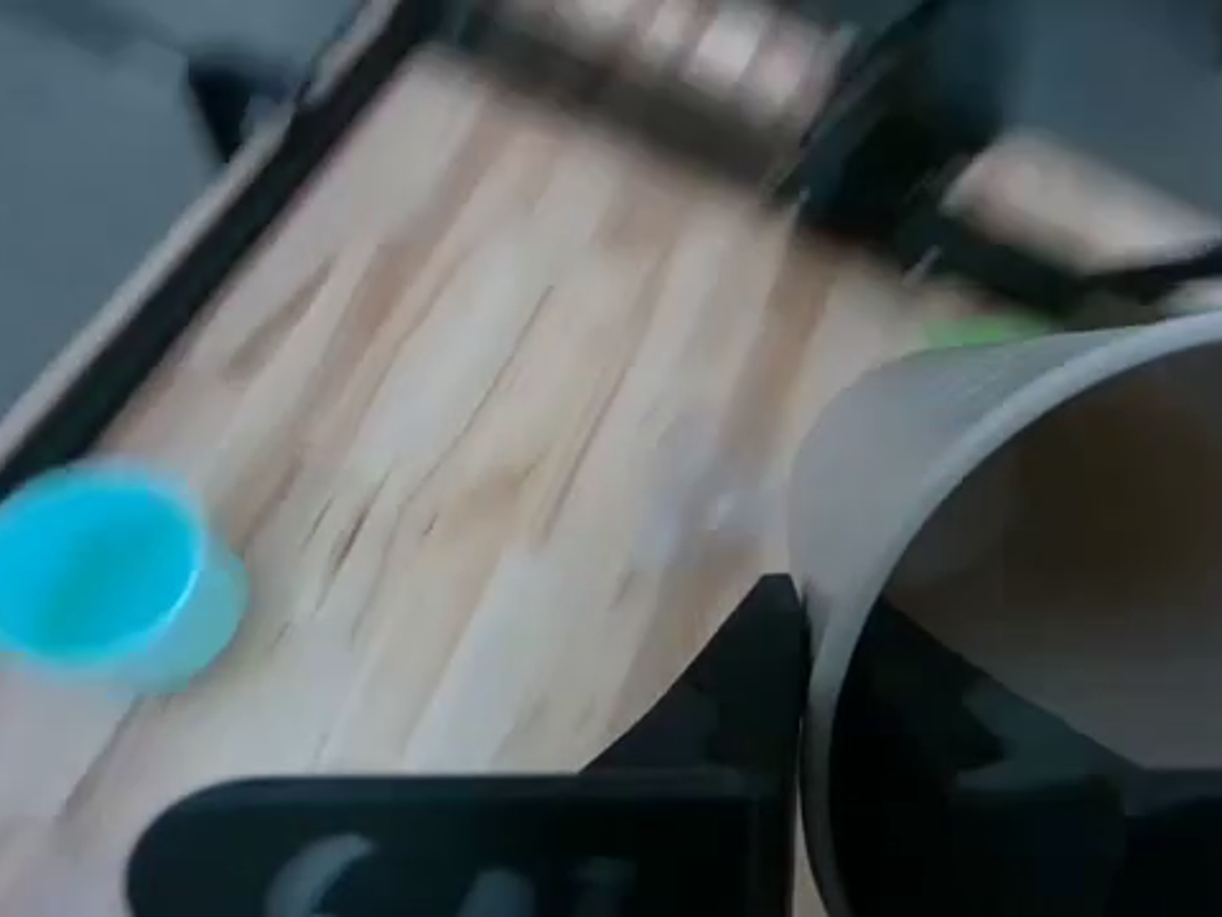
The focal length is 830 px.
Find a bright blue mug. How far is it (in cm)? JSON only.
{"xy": [98, 584], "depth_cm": 38.2}
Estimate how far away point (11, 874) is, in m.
0.367
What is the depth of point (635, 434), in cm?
53.1
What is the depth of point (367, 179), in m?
0.557
